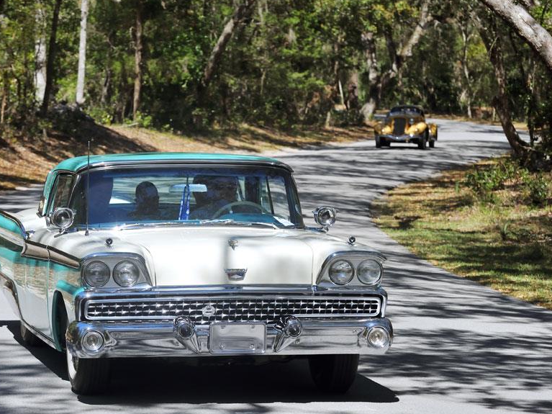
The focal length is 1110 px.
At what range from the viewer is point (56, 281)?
7264 millimetres

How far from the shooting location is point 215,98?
49473mm

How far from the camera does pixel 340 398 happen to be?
294 inches

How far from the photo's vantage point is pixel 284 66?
53919 mm

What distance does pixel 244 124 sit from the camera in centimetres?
5261

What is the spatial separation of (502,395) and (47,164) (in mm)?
24639

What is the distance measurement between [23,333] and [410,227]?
13.8 metres

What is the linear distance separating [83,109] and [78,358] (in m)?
35.5

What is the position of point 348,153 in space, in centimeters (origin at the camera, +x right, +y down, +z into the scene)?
(295, -219, 4483)

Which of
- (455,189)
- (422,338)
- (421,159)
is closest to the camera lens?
(422,338)

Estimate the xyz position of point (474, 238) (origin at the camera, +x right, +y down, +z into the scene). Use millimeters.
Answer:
(3662, 584, 20347)

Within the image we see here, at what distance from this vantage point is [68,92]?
166 ft

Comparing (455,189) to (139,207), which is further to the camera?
(455,189)

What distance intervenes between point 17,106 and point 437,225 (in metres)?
15.5

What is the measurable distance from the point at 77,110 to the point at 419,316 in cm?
2801

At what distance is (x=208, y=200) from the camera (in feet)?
26.1

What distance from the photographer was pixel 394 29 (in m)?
76.5

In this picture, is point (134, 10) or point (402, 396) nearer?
point (402, 396)

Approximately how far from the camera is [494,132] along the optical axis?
6957cm

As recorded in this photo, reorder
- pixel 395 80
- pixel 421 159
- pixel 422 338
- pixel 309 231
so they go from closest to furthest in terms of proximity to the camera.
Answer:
pixel 309 231 → pixel 422 338 → pixel 421 159 → pixel 395 80

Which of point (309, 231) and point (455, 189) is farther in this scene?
point (455, 189)

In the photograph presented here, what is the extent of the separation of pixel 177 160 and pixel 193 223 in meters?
0.55

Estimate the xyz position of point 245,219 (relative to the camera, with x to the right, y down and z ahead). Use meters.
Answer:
(-0.22, 0.09, 7.88)
